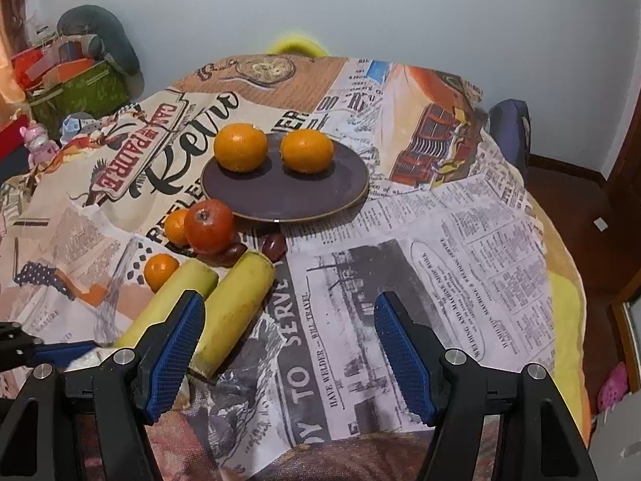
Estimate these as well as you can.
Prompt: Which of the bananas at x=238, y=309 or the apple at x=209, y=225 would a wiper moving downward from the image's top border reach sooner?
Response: The apple

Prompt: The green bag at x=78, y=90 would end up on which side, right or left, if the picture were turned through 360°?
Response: Left

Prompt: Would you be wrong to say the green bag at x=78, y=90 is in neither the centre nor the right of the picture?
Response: No

